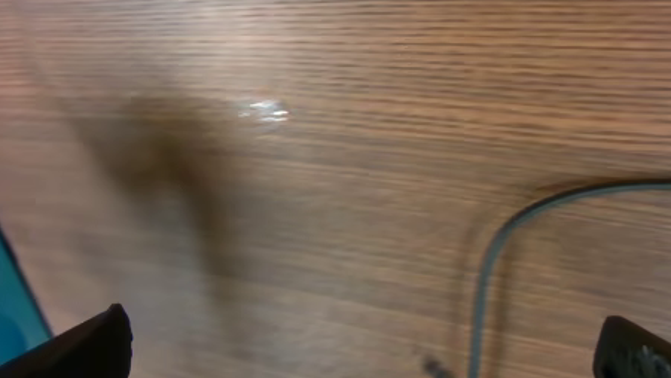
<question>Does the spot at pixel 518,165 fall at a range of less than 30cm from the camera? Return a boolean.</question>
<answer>true</answer>
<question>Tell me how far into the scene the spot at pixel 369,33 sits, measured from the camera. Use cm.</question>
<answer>Looks like 18.9cm.</answer>
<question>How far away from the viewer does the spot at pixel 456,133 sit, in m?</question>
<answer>The camera is 0.188m from the spot at pixel 456,133.</answer>
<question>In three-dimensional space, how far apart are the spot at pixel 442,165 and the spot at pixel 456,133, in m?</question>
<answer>They're about 0.014m apart.</answer>
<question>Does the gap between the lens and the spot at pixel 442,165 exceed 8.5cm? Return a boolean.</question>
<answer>true</answer>
